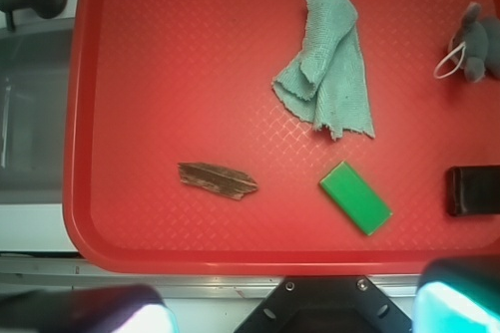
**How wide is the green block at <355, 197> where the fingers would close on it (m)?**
The green block at <355, 197>: about 0.031 m.

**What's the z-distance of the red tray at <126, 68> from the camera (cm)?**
It's 29.9 cm away.

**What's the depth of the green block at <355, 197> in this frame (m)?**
Depth: 0.287 m.

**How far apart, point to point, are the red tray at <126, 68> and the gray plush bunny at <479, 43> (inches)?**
Roughly 12.3 in.

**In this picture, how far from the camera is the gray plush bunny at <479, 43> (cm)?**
Roughly 26.3 cm.

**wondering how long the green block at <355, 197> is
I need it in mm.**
around 63 mm

